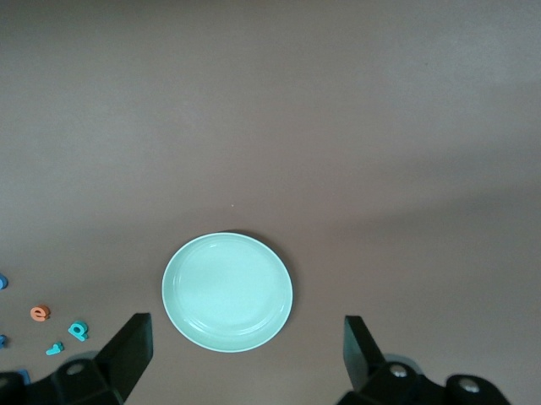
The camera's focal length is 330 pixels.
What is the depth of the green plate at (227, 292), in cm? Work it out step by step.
True size: about 20.0 cm
Opposite edges: (161, 292), (292, 292)
Apparent size = 292 - 161 = 131 px
Distance from the camera = focal length * true size / apparent size = 330 * 20.0 / 131 = 50.4 cm
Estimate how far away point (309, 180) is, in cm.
47.3
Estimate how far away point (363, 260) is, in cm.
49.5
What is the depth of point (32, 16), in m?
0.442
